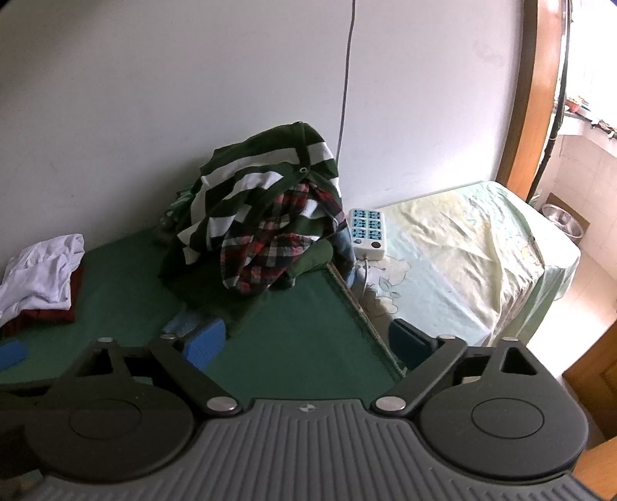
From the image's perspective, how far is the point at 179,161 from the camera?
53.9 cm

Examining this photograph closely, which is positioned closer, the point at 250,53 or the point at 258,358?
the point at 258,358

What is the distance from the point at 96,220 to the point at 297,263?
49.0 centimetres

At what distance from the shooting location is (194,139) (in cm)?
52.6

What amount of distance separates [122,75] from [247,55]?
250mm

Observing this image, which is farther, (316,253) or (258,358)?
(316,253)

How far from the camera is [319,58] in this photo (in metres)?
0.509

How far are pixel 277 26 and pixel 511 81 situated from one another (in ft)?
2.927

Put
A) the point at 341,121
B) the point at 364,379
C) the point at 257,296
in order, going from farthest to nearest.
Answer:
the point at 341,121 → the point at 257,296 → the point at 364,379

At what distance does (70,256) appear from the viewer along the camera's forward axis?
42.0 centimetres

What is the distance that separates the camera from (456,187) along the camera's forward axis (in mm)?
913

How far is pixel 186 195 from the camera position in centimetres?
50.2

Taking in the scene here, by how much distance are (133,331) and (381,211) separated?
2.245ft

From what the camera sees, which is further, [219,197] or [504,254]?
[504,254]

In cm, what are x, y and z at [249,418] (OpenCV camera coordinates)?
(-1.2, 3.5, 5.2)

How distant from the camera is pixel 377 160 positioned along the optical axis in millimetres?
729

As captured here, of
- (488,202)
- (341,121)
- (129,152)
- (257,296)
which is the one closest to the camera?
(257,296)

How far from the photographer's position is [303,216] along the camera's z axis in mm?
403

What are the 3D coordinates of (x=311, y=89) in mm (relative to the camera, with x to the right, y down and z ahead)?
(10, -351, 552)

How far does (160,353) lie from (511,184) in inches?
52.13

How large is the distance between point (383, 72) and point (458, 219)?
472 millimetres

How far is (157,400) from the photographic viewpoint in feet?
0.172

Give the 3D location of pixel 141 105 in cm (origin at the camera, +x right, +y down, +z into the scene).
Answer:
(-32.3, -28.4, 43.5)
